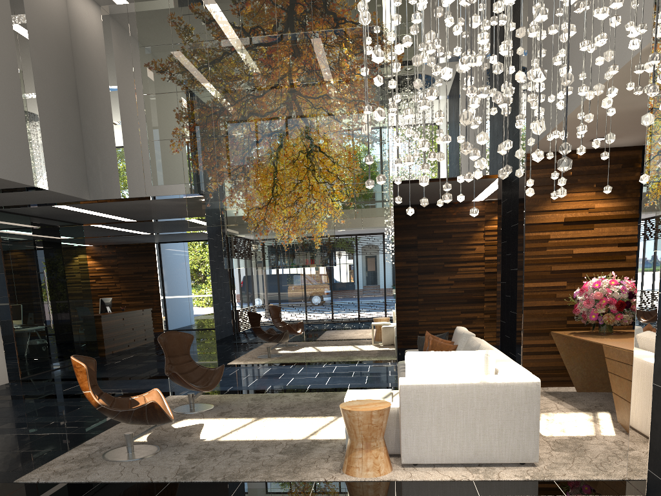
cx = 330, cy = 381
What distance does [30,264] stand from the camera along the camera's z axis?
32.3 feet

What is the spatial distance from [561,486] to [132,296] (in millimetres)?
16419

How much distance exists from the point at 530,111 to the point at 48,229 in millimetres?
8591

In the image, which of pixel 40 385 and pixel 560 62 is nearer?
pixel 560 62

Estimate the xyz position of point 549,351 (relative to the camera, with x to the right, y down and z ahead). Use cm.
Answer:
(271, -37, 689)

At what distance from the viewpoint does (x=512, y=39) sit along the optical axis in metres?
7.00

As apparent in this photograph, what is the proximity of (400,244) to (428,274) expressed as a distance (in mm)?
813

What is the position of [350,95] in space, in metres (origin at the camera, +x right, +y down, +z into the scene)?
(0.25, -3.60, 6.99)

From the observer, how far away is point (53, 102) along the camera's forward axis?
25.1 feet

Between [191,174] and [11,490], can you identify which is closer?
[11,490]

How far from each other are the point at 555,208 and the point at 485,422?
3672mm

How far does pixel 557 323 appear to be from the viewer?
6.82 metres

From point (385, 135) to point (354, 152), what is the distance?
0.44m

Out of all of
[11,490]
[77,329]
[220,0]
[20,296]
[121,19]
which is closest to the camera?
[11,490]

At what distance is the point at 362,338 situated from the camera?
848 cm

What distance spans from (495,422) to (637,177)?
4.18 metres

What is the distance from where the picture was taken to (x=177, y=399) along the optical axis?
23.8 feet

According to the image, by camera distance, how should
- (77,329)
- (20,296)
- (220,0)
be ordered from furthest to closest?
(77,329), (20,296), (220,0)

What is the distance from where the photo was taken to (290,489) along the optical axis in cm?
399

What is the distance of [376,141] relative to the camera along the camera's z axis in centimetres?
706

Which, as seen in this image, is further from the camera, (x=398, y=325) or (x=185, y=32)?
(x=398, y=325)

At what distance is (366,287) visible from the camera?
8.33m

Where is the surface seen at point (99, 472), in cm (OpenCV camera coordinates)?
(-187, 74, 452)
